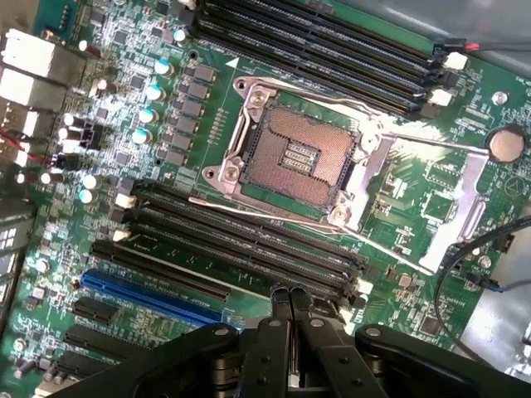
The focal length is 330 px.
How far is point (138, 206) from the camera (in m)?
0.191
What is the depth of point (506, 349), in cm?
21.5
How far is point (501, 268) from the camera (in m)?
0.206
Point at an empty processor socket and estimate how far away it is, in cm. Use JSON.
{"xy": [299, 158], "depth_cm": 19.6}
